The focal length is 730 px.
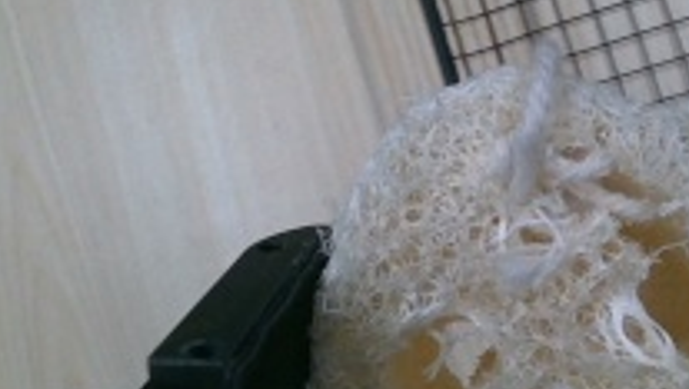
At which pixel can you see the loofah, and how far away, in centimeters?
(564, 334), 7.0 centimeters

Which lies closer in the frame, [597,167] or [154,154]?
[597,167]

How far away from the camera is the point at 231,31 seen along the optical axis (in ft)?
0.956

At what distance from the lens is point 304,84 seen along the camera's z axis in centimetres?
28.2

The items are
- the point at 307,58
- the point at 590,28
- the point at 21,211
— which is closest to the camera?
the point at 590,28

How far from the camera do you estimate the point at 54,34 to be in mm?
308

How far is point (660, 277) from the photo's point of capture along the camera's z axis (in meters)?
0.073

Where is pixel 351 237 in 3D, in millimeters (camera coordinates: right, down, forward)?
(1, 5, 80)

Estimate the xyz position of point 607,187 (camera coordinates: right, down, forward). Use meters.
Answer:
(0.028, -0.001, 0.073)

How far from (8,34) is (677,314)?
0.300m

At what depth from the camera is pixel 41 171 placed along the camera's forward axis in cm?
30.3

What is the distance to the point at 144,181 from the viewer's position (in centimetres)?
29.3

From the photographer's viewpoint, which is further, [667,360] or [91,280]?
[91,280]

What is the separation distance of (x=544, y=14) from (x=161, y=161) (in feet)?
0.506

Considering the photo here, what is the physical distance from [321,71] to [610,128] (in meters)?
0.215

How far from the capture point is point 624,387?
68 millimetres

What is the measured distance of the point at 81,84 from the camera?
30.3 cm
